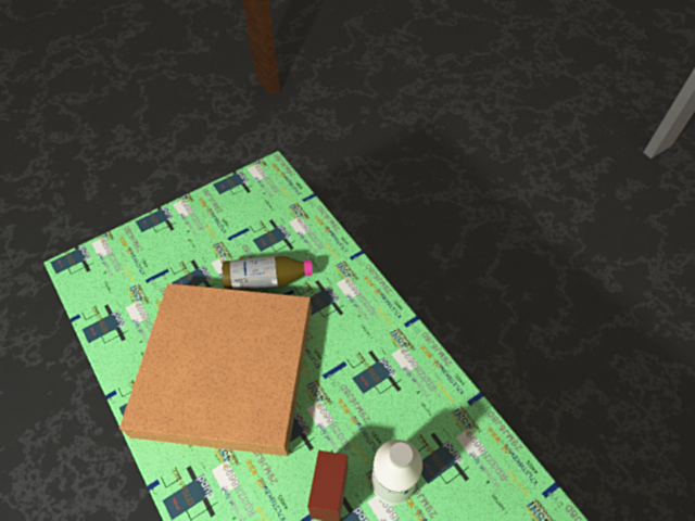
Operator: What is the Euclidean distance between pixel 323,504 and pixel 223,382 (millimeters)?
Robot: Approx. 253 mm
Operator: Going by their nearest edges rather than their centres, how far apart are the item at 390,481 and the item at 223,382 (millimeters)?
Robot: Approx. 135 mm
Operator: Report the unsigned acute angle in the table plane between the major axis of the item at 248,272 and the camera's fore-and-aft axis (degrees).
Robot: Approx. 84 degrees
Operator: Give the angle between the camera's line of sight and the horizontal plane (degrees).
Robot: Approx. 57 degrees
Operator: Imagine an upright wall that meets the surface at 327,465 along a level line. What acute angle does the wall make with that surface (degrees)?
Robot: Approx. 90 degrees
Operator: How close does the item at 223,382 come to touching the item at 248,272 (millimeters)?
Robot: Approx. 14 mm
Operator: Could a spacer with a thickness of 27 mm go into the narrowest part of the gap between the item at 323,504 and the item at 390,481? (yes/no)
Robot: Yes
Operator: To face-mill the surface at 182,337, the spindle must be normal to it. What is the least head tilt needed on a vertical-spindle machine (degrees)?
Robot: Approx. 0 degrees
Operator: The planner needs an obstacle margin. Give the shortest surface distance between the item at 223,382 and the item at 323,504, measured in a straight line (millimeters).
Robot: Approx. 55 mm
